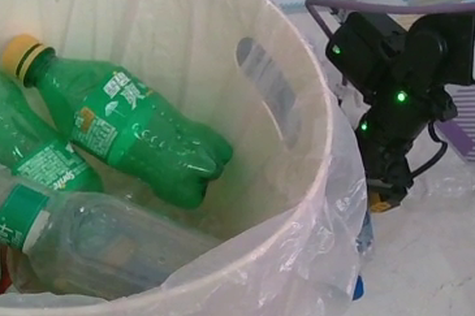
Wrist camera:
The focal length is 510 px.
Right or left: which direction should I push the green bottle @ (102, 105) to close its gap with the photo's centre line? Right
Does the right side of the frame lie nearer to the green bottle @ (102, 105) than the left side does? No
